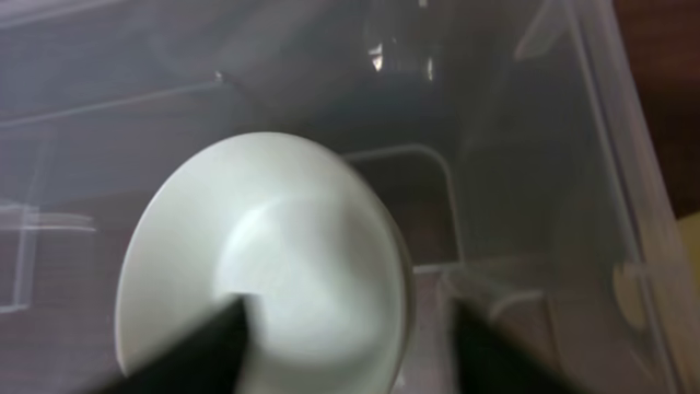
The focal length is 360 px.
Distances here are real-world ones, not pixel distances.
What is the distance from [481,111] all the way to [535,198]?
0.058m

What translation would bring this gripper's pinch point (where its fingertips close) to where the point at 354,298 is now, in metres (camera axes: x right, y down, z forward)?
(0.003, 0.003, 0.035)

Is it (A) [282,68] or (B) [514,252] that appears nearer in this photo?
(B) [514,252]

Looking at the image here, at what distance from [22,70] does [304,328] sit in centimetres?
31.8

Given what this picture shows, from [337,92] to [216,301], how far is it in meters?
0.145

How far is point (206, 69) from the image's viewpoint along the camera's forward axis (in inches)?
9.73

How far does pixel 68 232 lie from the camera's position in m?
0.240

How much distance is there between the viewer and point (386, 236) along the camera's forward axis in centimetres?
12.7

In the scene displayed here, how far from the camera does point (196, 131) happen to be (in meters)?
0.238

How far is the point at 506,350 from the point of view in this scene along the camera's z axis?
0.065m

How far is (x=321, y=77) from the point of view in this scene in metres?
0.230

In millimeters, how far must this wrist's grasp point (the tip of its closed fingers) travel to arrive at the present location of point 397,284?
35

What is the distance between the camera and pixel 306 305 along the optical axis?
0.446ft

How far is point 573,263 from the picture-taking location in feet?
0.600

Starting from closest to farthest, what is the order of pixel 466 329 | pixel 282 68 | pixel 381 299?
pixel 466 329
pixel 381 299
pixel 282 68

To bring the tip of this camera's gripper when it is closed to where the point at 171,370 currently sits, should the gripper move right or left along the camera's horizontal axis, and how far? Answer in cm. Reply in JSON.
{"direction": "left", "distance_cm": 2.8}

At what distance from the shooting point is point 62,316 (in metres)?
0.230

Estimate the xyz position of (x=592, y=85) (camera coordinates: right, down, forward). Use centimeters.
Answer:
(13.9, -6.2, 19.9)

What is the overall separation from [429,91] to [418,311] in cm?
12.8

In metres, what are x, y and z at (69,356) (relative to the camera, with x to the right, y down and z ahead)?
(-0.176, 0.102, 0.223)

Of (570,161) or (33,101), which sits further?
(33,101)

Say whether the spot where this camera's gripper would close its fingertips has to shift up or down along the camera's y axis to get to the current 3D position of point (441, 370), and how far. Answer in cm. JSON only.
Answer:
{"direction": "down", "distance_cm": 5.6}

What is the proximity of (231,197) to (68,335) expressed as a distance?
0.180 meters

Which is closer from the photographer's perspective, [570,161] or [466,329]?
[466,329]

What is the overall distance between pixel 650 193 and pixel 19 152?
412 mm

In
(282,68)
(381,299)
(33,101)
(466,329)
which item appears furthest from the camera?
(33,101)

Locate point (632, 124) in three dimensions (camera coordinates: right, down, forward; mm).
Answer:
(155, -39, 191)
